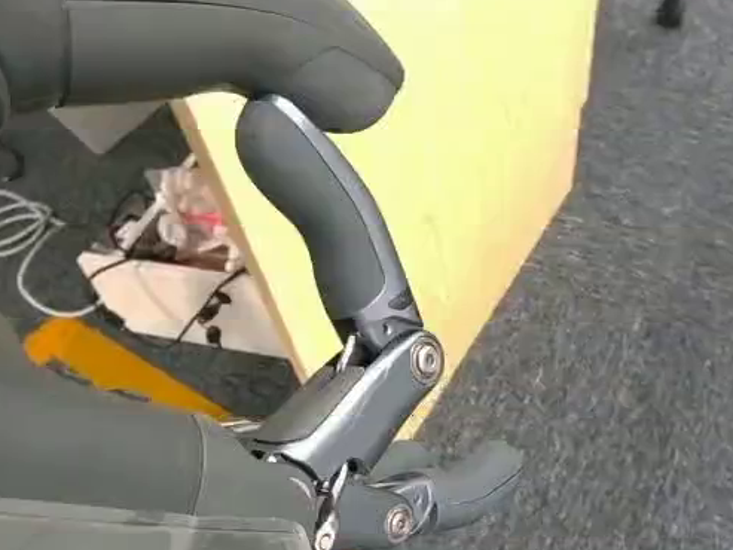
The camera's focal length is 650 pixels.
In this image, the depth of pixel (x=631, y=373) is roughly 73 cm.
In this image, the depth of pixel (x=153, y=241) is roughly 85 cm.
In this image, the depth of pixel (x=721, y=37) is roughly 107 cm.
